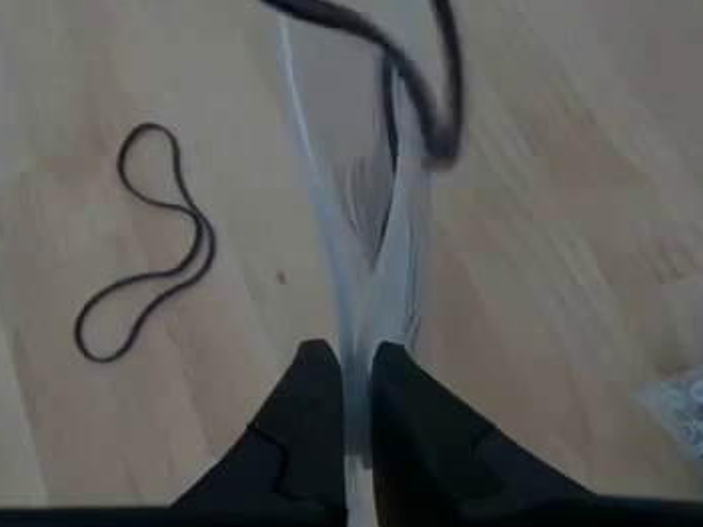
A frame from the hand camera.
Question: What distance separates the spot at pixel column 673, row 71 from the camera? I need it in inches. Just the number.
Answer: 10.1

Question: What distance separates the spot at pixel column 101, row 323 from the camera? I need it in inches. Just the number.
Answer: 11.7

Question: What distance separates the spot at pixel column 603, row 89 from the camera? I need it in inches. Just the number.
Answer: 10.3

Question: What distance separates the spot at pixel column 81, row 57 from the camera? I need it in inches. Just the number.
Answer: 13.0

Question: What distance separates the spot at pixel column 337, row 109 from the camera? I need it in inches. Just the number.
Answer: 11.3

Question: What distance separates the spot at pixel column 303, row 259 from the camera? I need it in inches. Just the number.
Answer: 11.0

